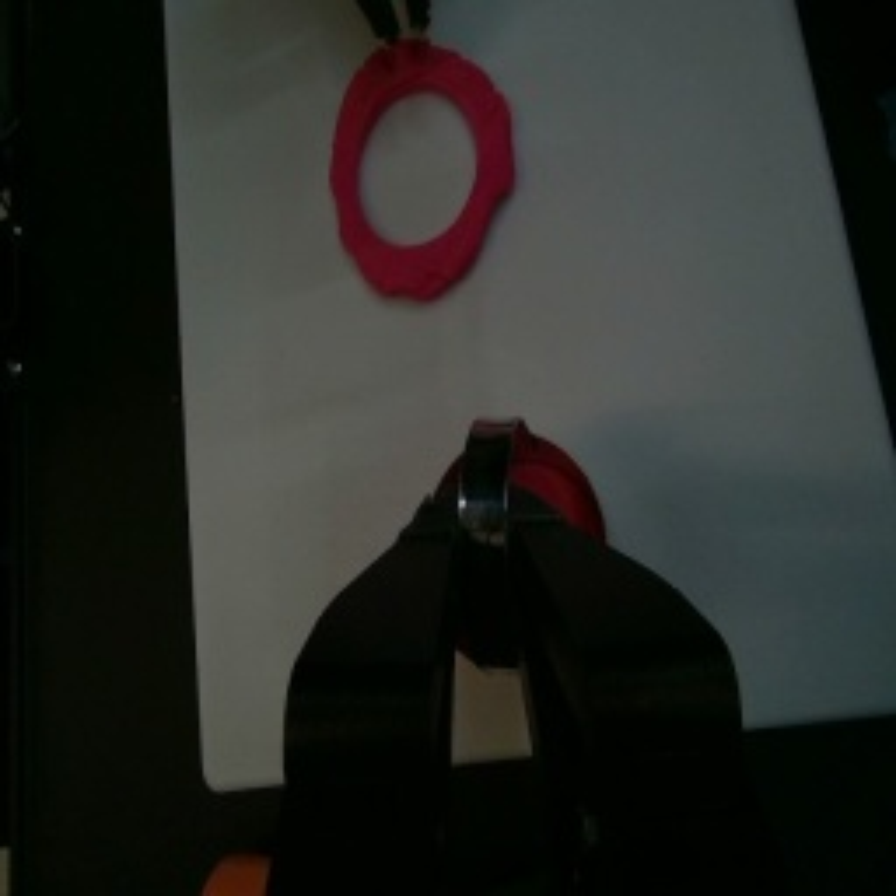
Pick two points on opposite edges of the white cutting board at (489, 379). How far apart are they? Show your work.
Actual size ≈ 25.1 cm
Opposite edges: (187, 395), (869, 361)
Size in pixels = √((869 − 187)² + (395 − 361)²) = 683 px
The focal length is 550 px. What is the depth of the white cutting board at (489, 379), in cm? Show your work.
Depth = focal length × actual size ÷ size in pixels = 550 × 25.1 ÷ 683 = 20.2 cm
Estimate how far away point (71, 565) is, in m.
0.243
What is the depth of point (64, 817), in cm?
23.0
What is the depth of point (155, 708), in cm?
22.4
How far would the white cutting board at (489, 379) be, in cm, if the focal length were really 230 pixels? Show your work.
Depth = focal length × actual size ÷ size in pixels = 230 × 25.1 ÷ 683 = 8.5 cm
